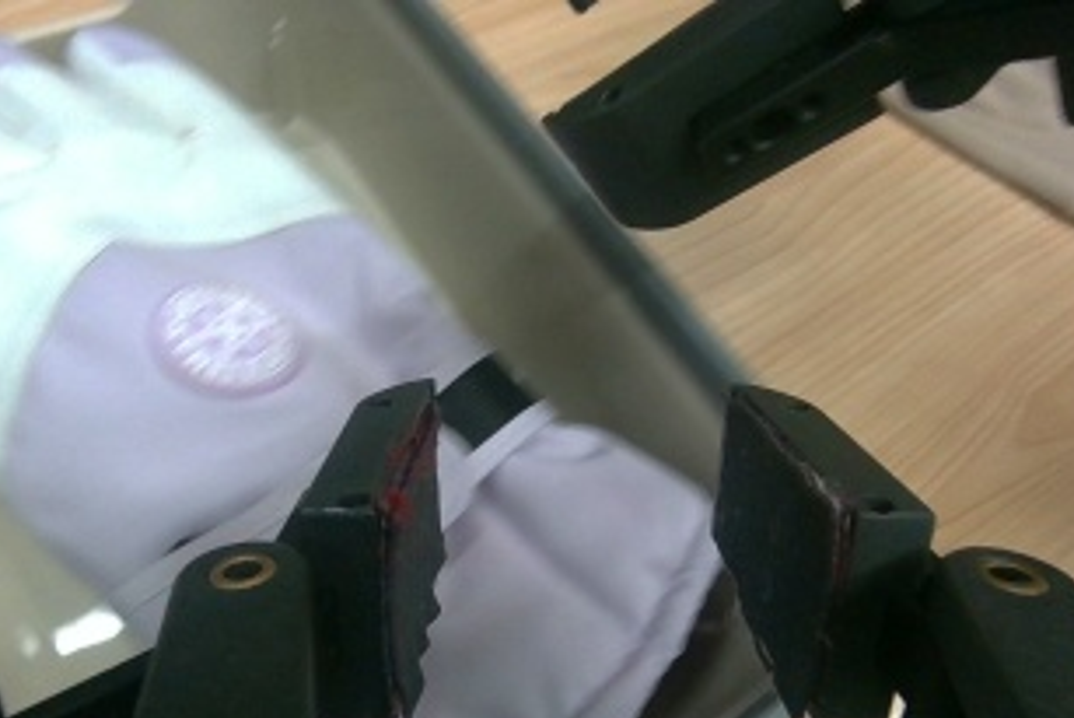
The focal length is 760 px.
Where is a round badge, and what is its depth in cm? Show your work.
Pixel: (225, 341)
Edge pixels: (155, 321), (297, 357)
Span in the image = √((297 - 155)² + (357 - 321)²) = 146 px
Physical span ≈ 2.9 cm
Depth = focal length × physical span / span in the image = 760 × 2.9 / 146 = 15.1 cm
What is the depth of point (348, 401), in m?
0.162
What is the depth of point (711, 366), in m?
0.161
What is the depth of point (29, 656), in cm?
19.1
